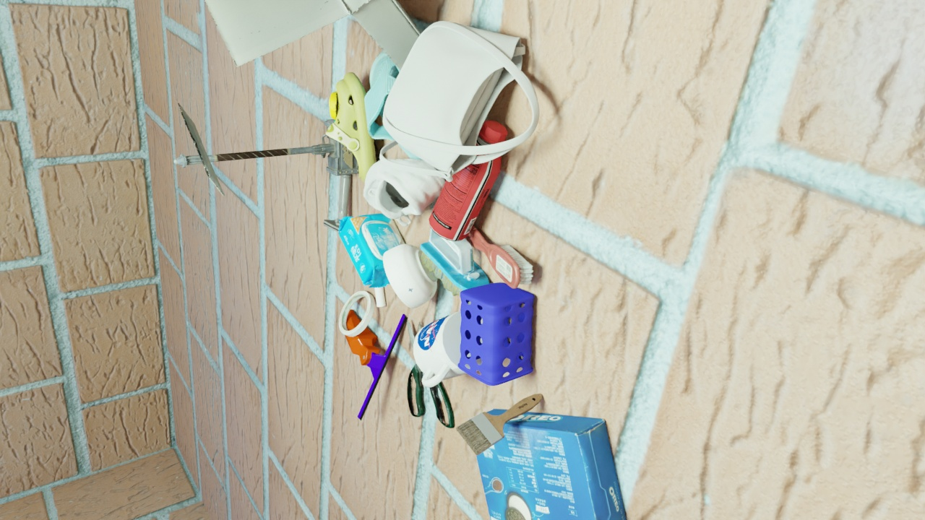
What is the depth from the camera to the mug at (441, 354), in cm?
99.7
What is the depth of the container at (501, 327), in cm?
91.7
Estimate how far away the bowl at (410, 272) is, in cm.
106.2
